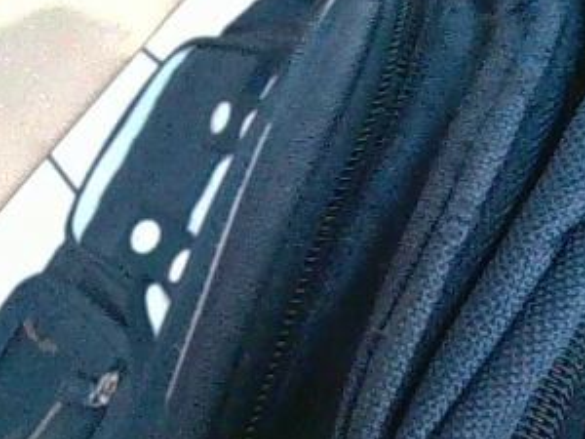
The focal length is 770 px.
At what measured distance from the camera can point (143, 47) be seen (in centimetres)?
55.4

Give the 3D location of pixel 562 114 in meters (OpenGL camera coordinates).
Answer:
(0.033, 0.013, -0.094)

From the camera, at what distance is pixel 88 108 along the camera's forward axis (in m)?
0.557

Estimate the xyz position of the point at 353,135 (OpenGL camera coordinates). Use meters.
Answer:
(0.008, 0.011, -0.105)

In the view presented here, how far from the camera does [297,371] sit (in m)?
0.102

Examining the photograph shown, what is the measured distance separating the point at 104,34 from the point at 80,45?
18 mm

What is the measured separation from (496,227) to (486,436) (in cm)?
2.4

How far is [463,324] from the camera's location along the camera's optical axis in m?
0.083

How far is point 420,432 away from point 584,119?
1.62 inches

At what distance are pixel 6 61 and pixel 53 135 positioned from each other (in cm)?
6.0

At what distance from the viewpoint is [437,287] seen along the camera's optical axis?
0.085m

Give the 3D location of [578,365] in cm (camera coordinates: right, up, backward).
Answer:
(3.7, -1.9, -9.6)

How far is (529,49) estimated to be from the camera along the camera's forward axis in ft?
0.316

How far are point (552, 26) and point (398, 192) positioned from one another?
0.028 metres

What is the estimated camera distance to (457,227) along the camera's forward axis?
3.40 inches

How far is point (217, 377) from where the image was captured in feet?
0.326

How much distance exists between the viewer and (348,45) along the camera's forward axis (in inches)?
4.18
